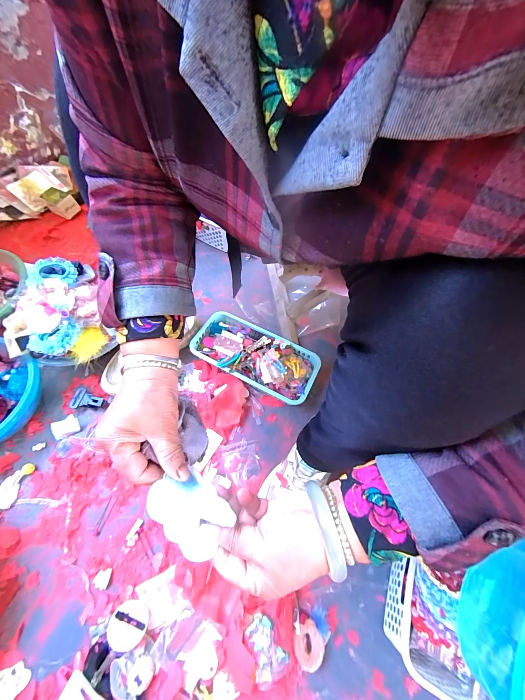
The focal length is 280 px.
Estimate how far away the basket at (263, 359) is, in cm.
60.1
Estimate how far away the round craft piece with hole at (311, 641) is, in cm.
39.5
